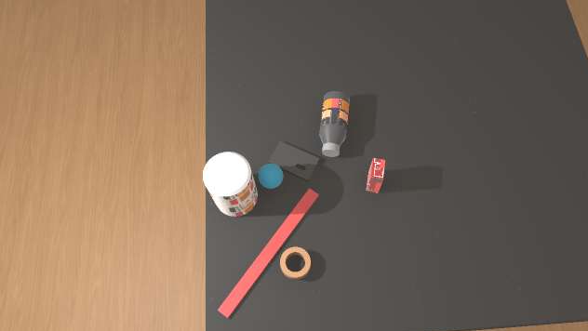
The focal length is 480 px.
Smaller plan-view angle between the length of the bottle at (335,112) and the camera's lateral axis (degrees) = 82
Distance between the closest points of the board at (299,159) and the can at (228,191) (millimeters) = 44
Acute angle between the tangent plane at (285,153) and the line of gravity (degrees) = 90
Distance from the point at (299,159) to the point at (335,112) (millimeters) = 103
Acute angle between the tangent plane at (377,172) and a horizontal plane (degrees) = 1
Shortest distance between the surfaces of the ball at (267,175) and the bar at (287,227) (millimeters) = 44
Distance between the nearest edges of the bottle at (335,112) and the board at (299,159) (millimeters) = 9
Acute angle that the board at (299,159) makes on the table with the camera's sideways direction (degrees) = 26
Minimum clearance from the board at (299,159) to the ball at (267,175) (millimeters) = 7
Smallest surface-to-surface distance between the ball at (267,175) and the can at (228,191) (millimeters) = 9
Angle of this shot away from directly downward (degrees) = 23
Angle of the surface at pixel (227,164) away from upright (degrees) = 90
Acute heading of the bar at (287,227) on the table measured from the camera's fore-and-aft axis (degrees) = 39
